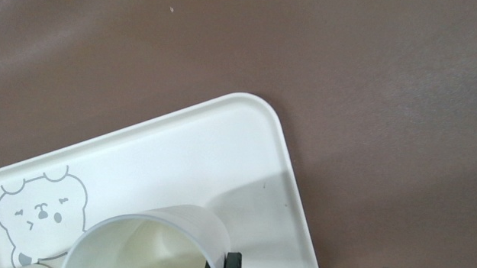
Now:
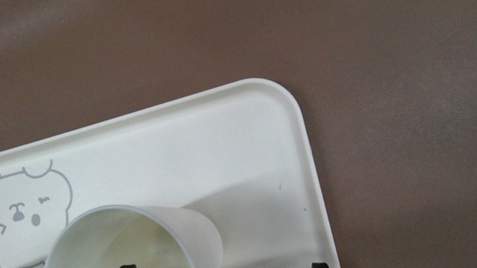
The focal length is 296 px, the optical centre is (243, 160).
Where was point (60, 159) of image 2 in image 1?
[75, 165]
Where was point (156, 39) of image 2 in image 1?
[152, 56]
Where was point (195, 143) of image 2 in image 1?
[190, 149]
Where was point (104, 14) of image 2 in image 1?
[106, 34]
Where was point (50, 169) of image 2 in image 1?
[67, 173]
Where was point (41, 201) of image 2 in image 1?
[61, 201]
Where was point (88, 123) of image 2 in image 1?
[97, 133]
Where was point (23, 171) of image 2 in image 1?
[44, 176]
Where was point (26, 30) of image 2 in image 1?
[38, 51]
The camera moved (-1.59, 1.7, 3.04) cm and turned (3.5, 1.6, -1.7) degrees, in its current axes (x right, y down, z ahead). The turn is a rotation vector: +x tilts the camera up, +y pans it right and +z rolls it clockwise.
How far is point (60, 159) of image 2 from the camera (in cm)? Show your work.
Same point in image 1: (75, 165)
Lens distortion: small
With the camera's turn undone = (75, 165) rotated by (-3.5, -1.6, 1.7) degrees = (63, 178)
Parallax in y = 178 - 159 = 19 px
Pixels from centre = 178 - 160 = 18 px
Depth = (focal length * move down - pixels from centre * move ahead) / parallax = (296 * 1.7 - 18 * 3.04) / 19 = (503.2 - 54.72) / 19 = 448.48 / 19 = 23.6 cm
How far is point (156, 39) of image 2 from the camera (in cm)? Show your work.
Same point in image 1: (152, 56)
Lens distortion: small
With the camera's turn undone = (152, 56) rotated by (-3.5, -1.6, 1.7) degrees = (148, 72)
Parallax in y = 72 - 39 = 33 px
Pixels from centre = 72 - 160 = -88 px
Depth = (focal length * move down - pixels from centre * move ahead) / parallax = (296 * 1.7 - (-88) * 3.04) / 33 = (503.2 - (-267.52)) / 33 = 770.72 / 33 = 23.4 cm
